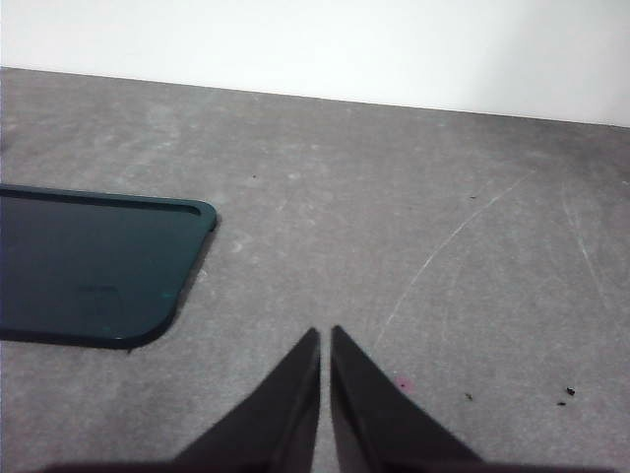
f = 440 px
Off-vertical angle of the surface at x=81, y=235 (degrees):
90
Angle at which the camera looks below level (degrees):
34
